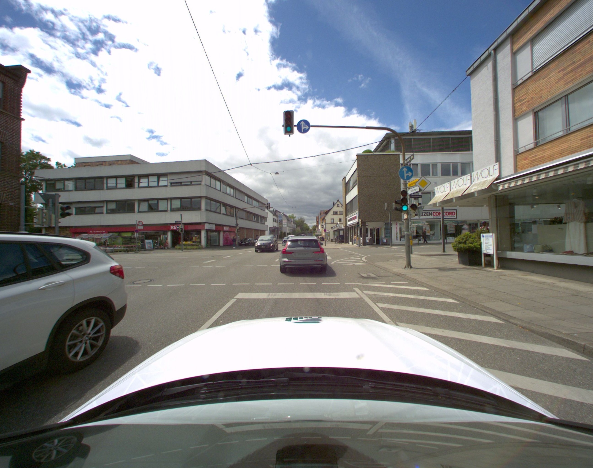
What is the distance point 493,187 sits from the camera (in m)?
7.09

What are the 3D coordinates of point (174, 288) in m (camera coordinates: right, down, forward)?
(-3.75, 1.63, 6.61)

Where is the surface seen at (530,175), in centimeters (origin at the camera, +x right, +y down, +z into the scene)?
(616, -152, 593)

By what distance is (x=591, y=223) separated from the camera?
5.73 m

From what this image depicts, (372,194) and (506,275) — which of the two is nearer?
(506,275)

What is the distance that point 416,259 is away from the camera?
10.9 metres

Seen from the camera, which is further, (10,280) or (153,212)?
(153,212)

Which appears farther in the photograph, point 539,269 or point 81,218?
point 81,218

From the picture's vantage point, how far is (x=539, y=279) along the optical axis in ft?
19.3

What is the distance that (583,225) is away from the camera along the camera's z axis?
586 centimetres

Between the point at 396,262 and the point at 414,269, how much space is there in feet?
7.10

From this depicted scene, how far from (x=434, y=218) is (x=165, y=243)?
35.3 m

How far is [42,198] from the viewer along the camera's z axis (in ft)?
39.5

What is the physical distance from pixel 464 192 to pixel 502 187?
1352 millimetres

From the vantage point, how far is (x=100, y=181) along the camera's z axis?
3539 centimetres

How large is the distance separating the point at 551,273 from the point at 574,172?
2719mm

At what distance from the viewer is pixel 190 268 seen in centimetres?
1080

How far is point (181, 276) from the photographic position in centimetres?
861

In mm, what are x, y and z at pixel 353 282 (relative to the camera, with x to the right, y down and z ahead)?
(1655, 1536, 6934)

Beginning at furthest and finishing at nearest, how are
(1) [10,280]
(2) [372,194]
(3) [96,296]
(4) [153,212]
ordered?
(4) [153,212] > (2) [372,194] > (3) [96,296] > (1) [10,280]

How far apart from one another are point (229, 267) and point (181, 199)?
1020 inches

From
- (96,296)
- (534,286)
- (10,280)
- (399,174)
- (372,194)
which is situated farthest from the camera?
(372,194)

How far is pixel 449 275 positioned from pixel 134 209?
45594mm
